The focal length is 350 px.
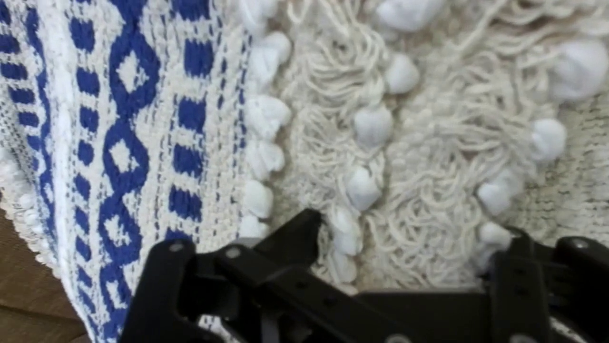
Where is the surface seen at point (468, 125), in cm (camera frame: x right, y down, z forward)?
(4.7, -1.4, 10.2)

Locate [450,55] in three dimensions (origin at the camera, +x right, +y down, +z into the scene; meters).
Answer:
(0.041, -0.034, 0.100)

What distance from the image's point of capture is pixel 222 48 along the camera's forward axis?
12.9 centimetres

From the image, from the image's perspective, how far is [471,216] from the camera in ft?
0.36

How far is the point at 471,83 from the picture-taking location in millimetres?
100

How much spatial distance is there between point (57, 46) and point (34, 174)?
0.17 meters

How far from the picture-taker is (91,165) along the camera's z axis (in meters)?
0.19

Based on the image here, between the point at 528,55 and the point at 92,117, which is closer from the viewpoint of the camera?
the point at 528,55

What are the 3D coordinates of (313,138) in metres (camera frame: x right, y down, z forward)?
(0.002, -0.012, 0.120)

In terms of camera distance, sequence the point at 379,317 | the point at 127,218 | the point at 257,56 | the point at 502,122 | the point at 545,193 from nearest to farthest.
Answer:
1. the point at 379,317
2. the point at 502,122
3. the point at 257,56
4. the point at 545,193
5. the point at 127,218

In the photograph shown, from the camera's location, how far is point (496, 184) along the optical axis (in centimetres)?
10.6

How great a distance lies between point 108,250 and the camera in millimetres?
190

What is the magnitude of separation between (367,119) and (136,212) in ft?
0.41

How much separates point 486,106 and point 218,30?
0.311ft

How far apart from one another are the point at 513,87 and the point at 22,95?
328 millimetres

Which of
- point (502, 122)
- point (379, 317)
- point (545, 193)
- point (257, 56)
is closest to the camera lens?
point (379, 317)

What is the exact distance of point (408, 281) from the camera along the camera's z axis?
0.394ft

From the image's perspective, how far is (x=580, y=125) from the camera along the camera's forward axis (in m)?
0.13

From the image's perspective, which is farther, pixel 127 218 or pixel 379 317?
pixel 127 218

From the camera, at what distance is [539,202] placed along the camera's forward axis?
14.4 centimetres

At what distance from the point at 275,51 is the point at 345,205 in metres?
0.06

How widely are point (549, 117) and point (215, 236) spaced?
129 millimetres

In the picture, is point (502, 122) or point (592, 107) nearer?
point (502, 122)
